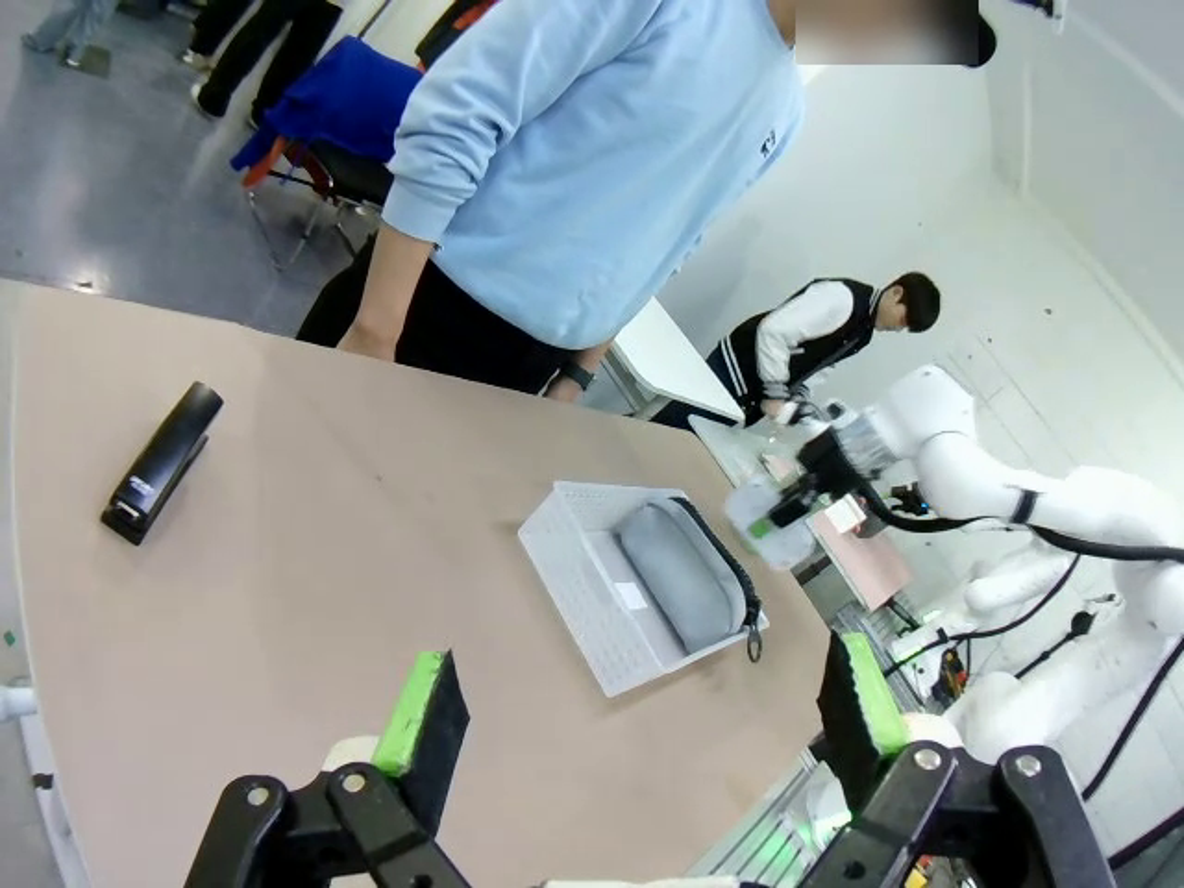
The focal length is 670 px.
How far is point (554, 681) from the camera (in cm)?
57.0
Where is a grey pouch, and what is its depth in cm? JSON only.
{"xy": [705, 592], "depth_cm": 75.3}
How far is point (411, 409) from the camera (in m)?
0.69
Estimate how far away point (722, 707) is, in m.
0.73
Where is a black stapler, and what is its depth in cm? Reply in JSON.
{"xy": [161, 463], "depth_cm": 36.2}
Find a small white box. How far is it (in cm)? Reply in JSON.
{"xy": [618, 628], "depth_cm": 59.5}
